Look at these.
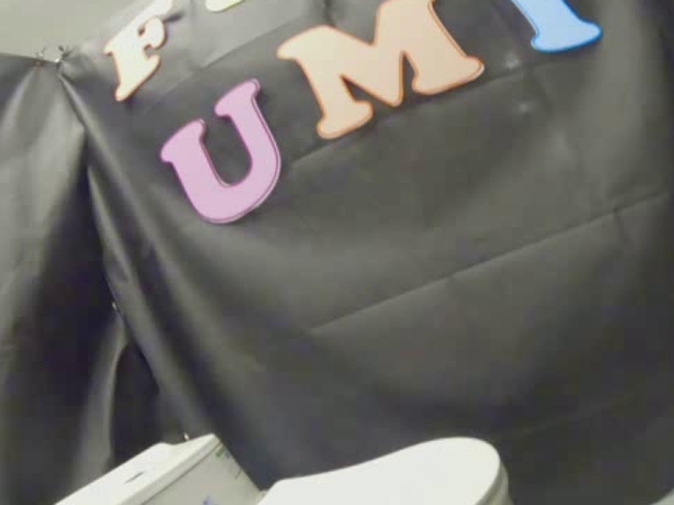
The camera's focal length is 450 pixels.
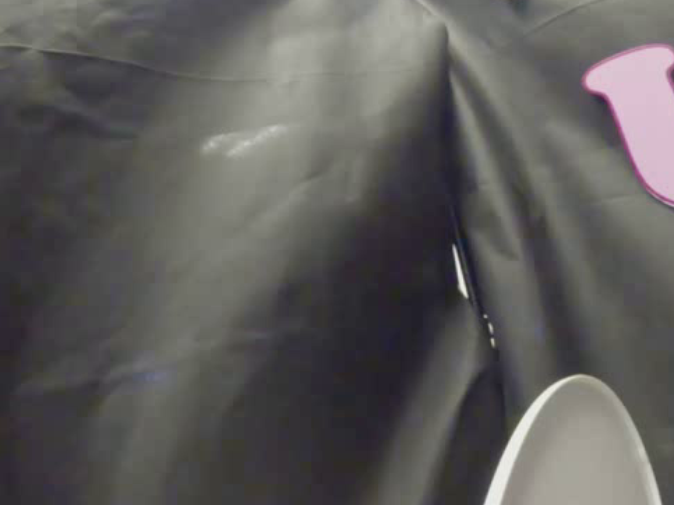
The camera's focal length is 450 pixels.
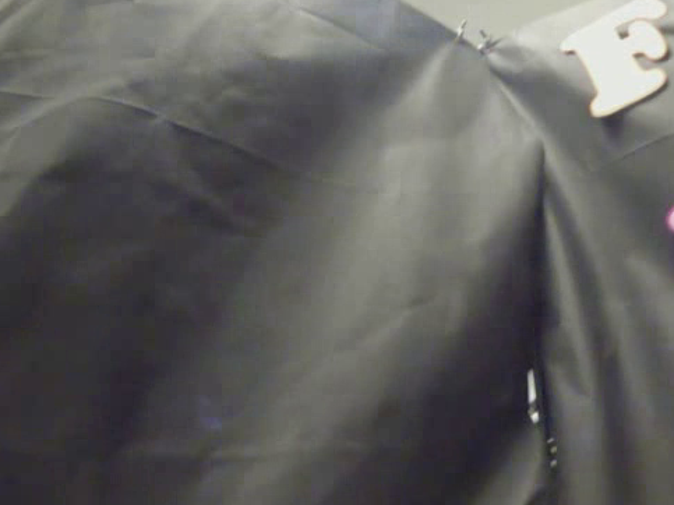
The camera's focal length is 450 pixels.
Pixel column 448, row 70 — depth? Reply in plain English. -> About 928 millimetres from the camera.
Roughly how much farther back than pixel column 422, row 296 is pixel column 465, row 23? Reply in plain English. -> 860 millimetres more distance.
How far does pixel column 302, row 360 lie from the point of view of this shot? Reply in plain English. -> It's roughly 391 millimetres from the lens.
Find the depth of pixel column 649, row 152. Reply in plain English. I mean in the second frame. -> I'd estimate 472 millimetres.
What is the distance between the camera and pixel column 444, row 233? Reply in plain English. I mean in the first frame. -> Looks like 795 millimetres.
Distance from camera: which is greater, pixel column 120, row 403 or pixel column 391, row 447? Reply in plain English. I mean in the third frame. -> Pixel column 391, row 447, I'd say.
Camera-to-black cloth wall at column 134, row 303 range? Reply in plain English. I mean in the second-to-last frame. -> It's roughly 308 millimetres from the lens.
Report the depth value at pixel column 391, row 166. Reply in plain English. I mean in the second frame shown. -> Depth: 508 millimetres.
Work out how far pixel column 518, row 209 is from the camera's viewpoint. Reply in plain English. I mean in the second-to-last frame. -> I'd estimate 550 millimetres.
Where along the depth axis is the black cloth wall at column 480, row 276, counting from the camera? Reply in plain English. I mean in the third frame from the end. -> It's about 764 millimetres away.
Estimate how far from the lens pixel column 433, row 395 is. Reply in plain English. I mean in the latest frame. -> Depth: 423 millimetres.
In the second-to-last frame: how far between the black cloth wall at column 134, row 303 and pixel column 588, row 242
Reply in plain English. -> roughly 518 millimetres
